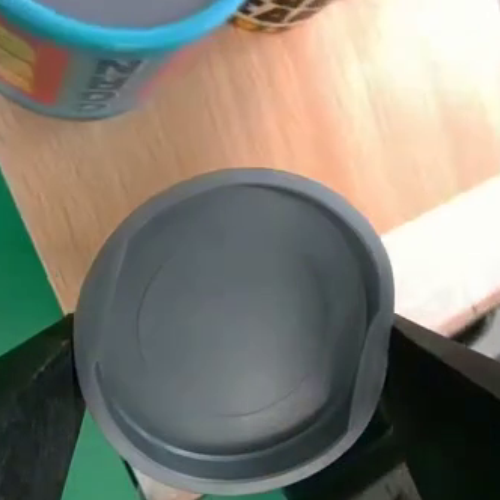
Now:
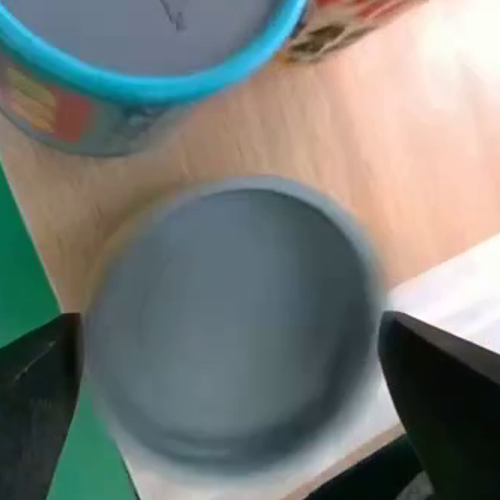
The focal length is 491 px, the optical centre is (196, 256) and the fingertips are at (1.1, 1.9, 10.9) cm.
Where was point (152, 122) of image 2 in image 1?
[126, 79]
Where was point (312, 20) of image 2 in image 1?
out of view
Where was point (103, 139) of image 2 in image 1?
[80, 97]
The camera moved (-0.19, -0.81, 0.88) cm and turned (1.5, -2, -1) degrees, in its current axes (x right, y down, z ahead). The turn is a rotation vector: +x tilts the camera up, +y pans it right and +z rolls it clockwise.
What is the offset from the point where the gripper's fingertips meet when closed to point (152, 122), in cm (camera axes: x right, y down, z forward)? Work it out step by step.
In image 1: (126, 79)
Lens distortion: small
Corrected for the turn = (126, 79) rotated by (-1.5, 2, 1) degrees = (147, 93)
Shift in y = 93 − 122 = -29 px
Pixels from centre = 93 − 256 = -163 px
Depth = (focal length × move down − pixels from centre × move ahead) ÷ shift = (491 × (-0.81) − (-163) × 0.88) ÷ (-29) = (-397.71 − (-143.44)) ÷ (-29) = -254.27 ÷ (-29) = 8.8 cm
Right of the camera = (x − centre x) × depth ÷ focal length = (152 − 196) × 8.8 ÷ 491 = -0.8 cm
Down from the camera = (y − centre y) × depth ÷ focal length = (122 − 256) × 8.8 ÷ 491 = -2.4 cm
From the fingertips = (right, down, depth) − fingertips = (-0.8, -2.4, 8.8) − (1.1, 1.9, 10.9) = (-1.9, -4.3, -2.1) cm
Would the fingertips close on that exact spot? no
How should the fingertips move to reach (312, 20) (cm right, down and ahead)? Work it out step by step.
In image 1: out of view, so can't triangulate
Depth ≈ 11.5 cm
Right of the camera = (x − centre x) × depth ÷ focal length = (312 − 196) × 11.5 ÷ 491 = 2.7 cm
Down from the camera = (y − centre y) × depth ÷ focal length = (20 − 256) × 11.5 ÷ 491 = -5.5 cm
From the fingertips = (right, down, depth) − fingertips = (2.7, -5.5, 11.5) − (1.1, 1.9, 10.9) = (1.6, -7.4, 0.6) cm
Would the fingertips close on that exact spot? no
